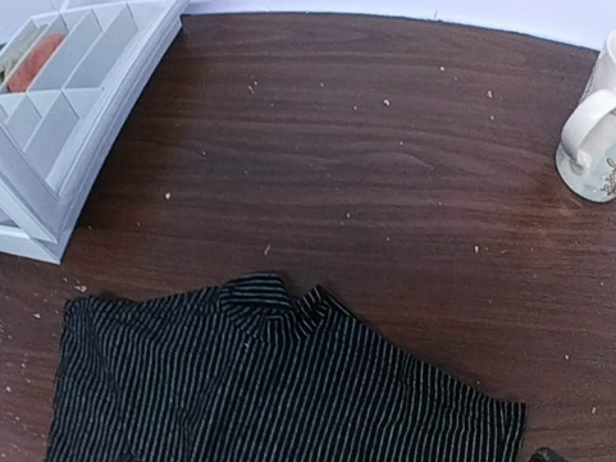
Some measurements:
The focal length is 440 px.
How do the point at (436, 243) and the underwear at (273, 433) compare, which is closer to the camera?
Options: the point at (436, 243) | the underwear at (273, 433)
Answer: the underwear at (273, 433)
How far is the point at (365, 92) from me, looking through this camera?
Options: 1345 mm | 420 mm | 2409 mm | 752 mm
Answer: 420 mm
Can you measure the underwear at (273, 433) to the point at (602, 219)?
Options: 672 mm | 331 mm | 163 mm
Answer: 331 mm
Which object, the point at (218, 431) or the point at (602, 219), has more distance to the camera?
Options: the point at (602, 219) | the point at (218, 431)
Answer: the point at (602, 219)
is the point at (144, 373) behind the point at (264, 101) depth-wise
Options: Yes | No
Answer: No
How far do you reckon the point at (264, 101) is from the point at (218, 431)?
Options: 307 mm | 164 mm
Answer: 307 mm
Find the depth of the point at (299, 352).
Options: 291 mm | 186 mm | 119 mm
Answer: 291 mm
